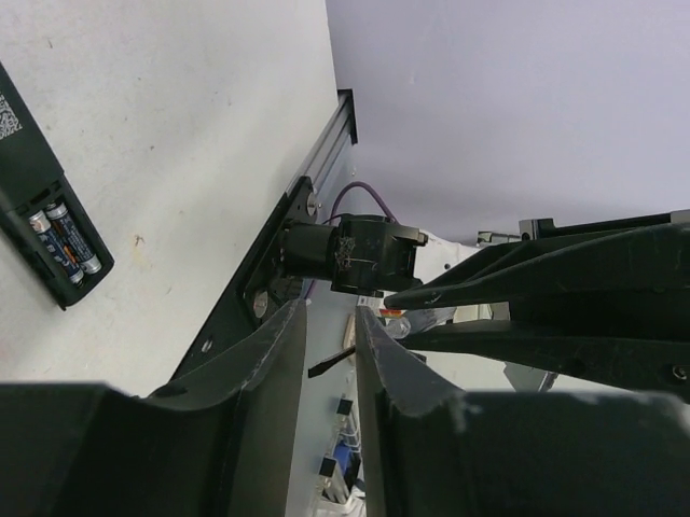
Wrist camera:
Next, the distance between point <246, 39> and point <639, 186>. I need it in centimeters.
approx 63.8 cm

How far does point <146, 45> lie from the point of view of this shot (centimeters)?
Point <146, 45> sits about 25.8 cm away.

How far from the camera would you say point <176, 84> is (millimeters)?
It's roughly 289 mm from the lens.

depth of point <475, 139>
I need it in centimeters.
Close to 66.8 cm.

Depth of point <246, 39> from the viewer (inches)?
The camera is 14.4 in from point <246, 39>.

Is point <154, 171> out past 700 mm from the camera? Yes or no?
No.

